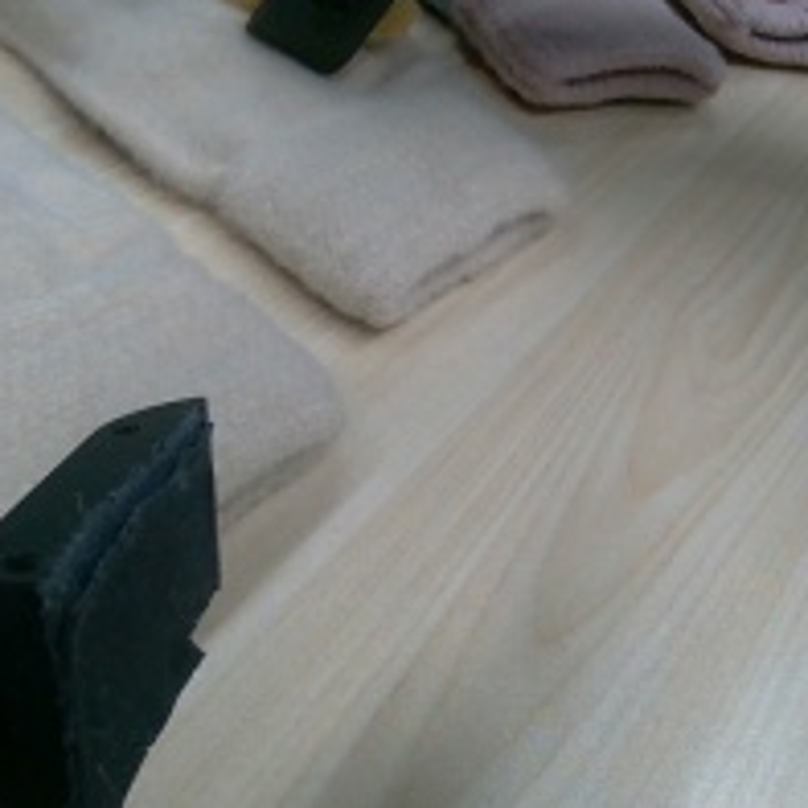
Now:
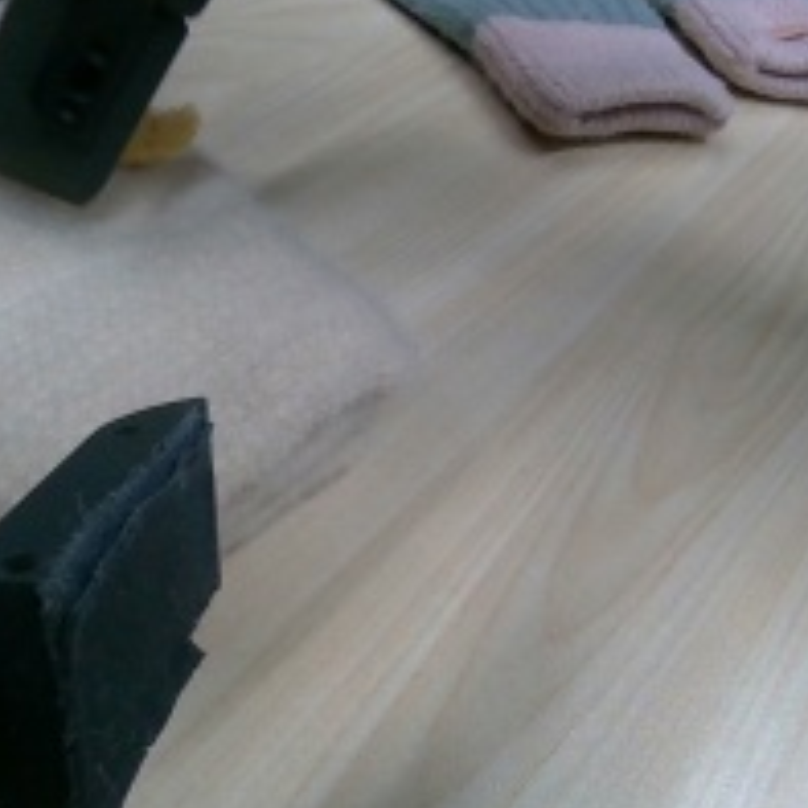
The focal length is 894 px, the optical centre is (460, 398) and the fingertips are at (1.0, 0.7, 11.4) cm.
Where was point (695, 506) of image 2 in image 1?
[691, 496]
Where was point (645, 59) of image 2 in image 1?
[634, 22]
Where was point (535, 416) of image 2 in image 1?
[522, 403]
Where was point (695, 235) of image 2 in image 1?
[688, 207]
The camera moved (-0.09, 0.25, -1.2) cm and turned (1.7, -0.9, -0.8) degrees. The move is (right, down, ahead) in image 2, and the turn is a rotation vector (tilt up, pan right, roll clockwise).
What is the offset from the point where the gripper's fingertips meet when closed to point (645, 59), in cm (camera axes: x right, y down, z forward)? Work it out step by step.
Same point in image 1: (634, 22)
Lens distortion: small
Corrected for the turn = (634, 22) rotated by (-1.7, 0.9, 0.8) degrees = (651, 54)
Disparity in x = 651 − 645 = 6 px, too small to triangulate
Depth by eye ≈ 29.7 cm
Right of the camera = (x − centre x) × depth / focal length = (645 − 460) × 29.7 / 894 = 6.1 cm
Down from the camera = (y − centre y) × depth / focal length = (59 − 398) × 29.7 / 894 = -11.3 cm
Offset = (right, down, depth) − fingertips = (6.1, -11.3, 29.7) − (1.0, 0.7, 11.4) = (5.1, -12.0, 18.3) cm
Between the fingers? no
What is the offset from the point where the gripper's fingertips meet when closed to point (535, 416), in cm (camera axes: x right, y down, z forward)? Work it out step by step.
Same point in image 1: (522, 403)
Lens distortion: small, but there's too little parallax to triangulate reliably
Depth by eye ≈ 20.6 cm
Right of the camera = (x − centre x) × depth / focal length = (535 − 460) × 20.6 / 894 = 1.7 cm
Down from the camera = (y − centre y) × depth / focal length = (416 − 398) × 20.6 / 894 = 0.4 cm
Offset = (right, down, depth) − fingertips = (1.7, 0.4, 20.6) − (1.0, 0.7, 11.4) = (0.7, -0.3, 9.2) cm
Between the fingers? no
